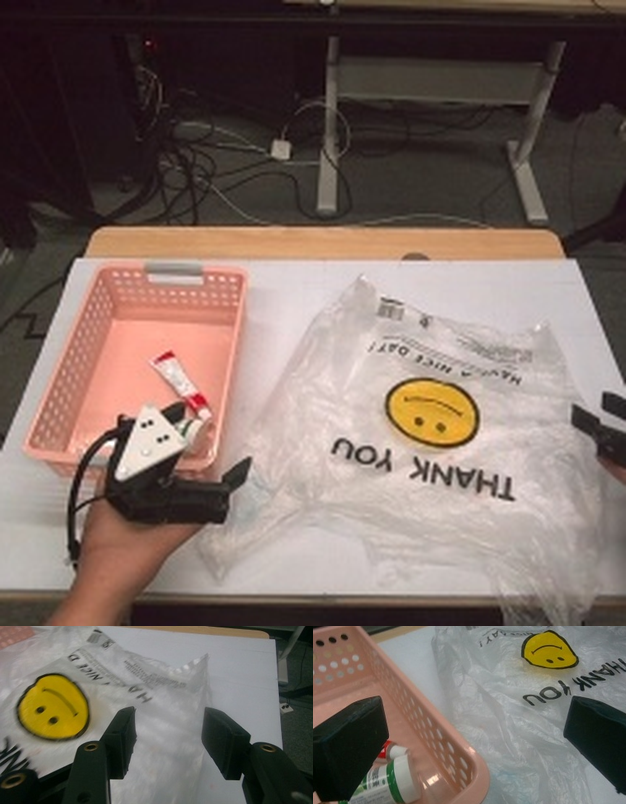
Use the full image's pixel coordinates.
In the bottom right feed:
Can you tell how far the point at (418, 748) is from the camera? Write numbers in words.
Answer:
Twenty centimetres
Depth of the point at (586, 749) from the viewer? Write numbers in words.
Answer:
Seven centimetres
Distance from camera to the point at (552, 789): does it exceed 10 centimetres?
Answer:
Yes
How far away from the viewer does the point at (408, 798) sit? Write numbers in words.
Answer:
Fourteen centimetres
